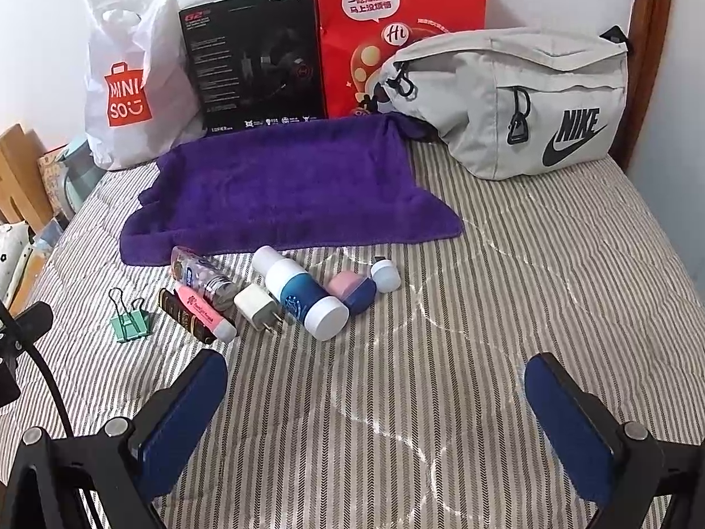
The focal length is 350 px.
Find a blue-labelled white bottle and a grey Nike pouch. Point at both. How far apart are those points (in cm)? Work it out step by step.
Blue-labelled white bottle: pixel (301, 296), depth ≈ 27.2 cm
Grey Nike pouch: pixel (516, 100), depth ≈ 34.1 cm
Gap across the image ≈ 29.5 cm
Depth gap = 34.1 − 27.2 = 6.9 cm
Distance = √(gap across the image² + depth gap²) = √(29.5² + 6.9²) = 30.3 cm
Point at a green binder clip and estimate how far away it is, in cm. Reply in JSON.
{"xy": [130, 323], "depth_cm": 27.7}
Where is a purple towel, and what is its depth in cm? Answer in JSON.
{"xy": [323, 182], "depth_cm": 41.8}
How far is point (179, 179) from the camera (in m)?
0.431
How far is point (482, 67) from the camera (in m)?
0.325
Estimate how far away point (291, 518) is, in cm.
18.3
